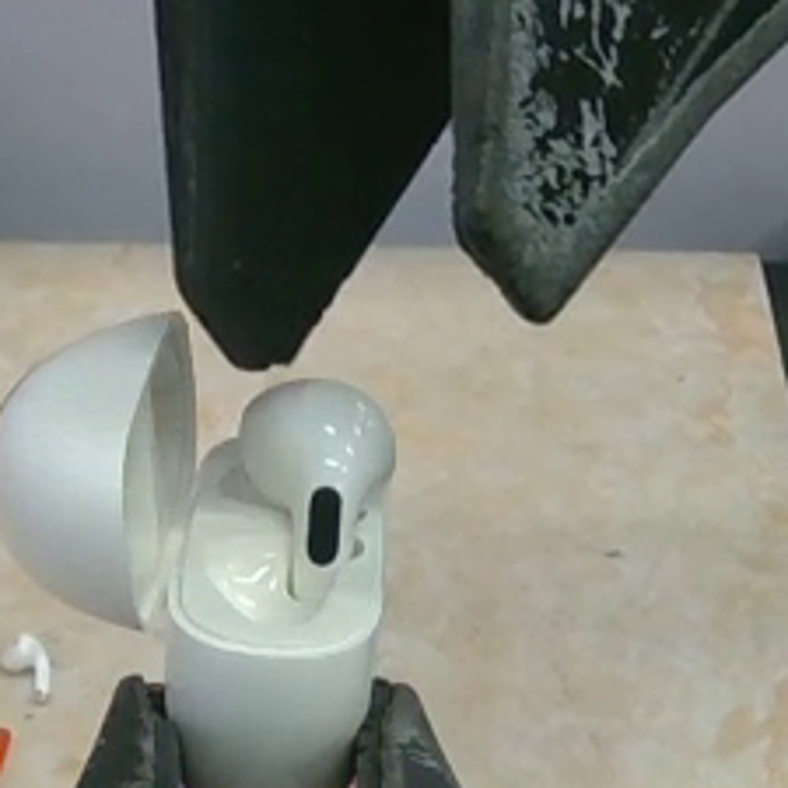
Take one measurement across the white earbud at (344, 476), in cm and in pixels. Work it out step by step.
Real span: about 1.3 cm
Opposite edges: (275, 502), (393, 458)
Span in the image = sqrt((393 - 275)^2 + (502 - 458)^2) = 126 px
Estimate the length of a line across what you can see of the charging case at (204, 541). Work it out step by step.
Real span: about 4.6 cm
Opposite edges: (63, 350), (353, 741)
Span in the image = sqrt((353 - 63)^2 + (741 - 350)^2) = 487 px
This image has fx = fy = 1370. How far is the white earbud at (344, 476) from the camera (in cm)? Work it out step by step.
Distance = focal length * real span / span in the image = 1370 * 1.3 / 126 = 14.1 cm
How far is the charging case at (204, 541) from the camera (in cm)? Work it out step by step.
Distance = focal length * real span / span in the image = 1370 * 4.6 / 487 = 12.9 cm
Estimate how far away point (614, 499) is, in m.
0.606
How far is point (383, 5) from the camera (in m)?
0.137
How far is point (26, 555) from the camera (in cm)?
12.6
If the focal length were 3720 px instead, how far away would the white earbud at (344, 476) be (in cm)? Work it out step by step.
Distance = focal length * real span / span in the image = 3720 * 1.3 / 126 = 38.4 cm
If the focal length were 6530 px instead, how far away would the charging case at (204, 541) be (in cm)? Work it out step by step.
Distance = focal length * real span / span in the image = 6530 * 4.6 / 487 = 61.7 cm
